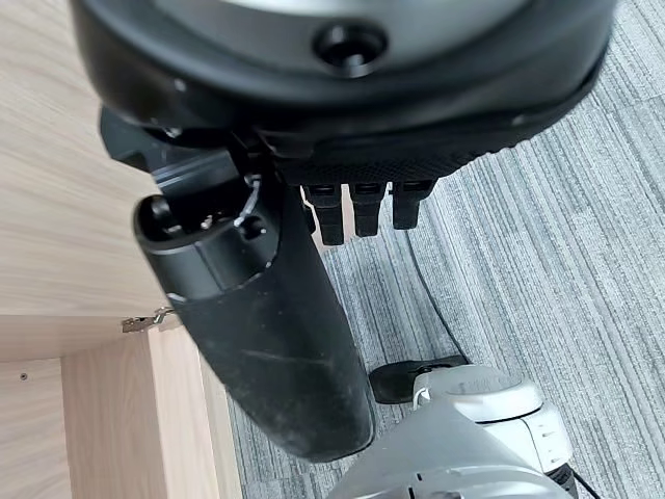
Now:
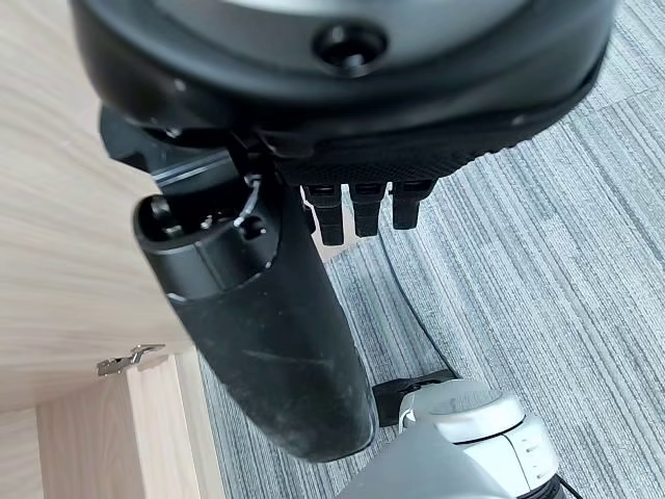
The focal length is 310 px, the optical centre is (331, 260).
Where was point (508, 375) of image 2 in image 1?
[521, 366]
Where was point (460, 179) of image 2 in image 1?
[492, 164]
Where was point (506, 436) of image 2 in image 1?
[523, 420]
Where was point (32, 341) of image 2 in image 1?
[66, 294]
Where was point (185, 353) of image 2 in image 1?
hidden
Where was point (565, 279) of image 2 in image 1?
[591, 275]
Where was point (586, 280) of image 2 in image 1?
[612, 278]
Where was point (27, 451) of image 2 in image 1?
[51, 399]
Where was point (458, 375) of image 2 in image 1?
[470, 362]
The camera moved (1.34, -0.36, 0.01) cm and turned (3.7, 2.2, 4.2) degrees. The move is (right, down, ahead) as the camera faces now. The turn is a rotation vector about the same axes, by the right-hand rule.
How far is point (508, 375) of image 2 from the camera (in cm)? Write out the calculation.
Match in image 1: (521, 366)
Lens distortion: small
With the camera's turn undone = (521, 366) rotated by (-3.7, -2.2, -4.2) degrees = (517, 372)
Parallax in x = 517 - 508 = 9 px, too small to triangulate
Depth by eye ≈ 47.7 cm
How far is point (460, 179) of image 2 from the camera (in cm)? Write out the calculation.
Match in image 1: (492, 164)
Lens distortion: small
With the camera's turn undone = (492, 164) rotated by (-3.7, -2.2, -4.2) degrees = (468, 176)
Parallax in x = 468 - 460 = 8 px, too small to triangulate
Depth by eye ≈ 55.2 cm
